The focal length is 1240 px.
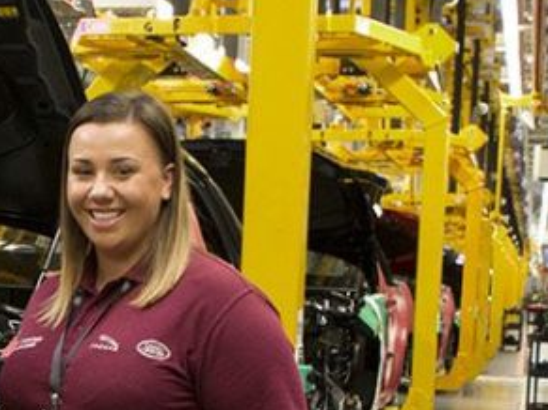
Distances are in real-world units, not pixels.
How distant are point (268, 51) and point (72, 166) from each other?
202 cm

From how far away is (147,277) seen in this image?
6.08ft

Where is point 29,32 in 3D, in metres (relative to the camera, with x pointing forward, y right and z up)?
(2.72, -0.54, 0.38)

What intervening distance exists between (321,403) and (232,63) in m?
1.54

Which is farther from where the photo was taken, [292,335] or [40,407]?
[292,335]

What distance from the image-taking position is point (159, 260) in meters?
1.86

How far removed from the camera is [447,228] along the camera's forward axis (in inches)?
537

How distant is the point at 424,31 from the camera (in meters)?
5.26

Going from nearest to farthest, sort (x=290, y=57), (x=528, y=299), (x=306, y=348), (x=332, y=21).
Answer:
(x=290, y=57) → (x=332, y=21) → (x=306, y=348) → (x=528, y=299)

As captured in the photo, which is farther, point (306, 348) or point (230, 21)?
point (306, 348)

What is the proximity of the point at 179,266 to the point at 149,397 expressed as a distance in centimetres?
21

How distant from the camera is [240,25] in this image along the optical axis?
436 centimetres

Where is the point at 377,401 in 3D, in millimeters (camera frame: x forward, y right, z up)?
(6399, 500, -987)

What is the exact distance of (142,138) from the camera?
1.85 meters

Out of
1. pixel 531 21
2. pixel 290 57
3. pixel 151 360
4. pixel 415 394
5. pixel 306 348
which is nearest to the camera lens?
pixel 151 360

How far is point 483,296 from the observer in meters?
12.1

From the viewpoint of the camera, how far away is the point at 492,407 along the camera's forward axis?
447 inches

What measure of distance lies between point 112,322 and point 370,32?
300 centimetres

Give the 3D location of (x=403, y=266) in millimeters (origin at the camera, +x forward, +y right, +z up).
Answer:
(10980, 1077, -525)

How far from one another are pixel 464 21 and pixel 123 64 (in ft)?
11.2

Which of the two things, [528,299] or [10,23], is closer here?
[10,23]

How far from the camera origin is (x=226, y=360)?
1760 mm

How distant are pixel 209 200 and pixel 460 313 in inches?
283
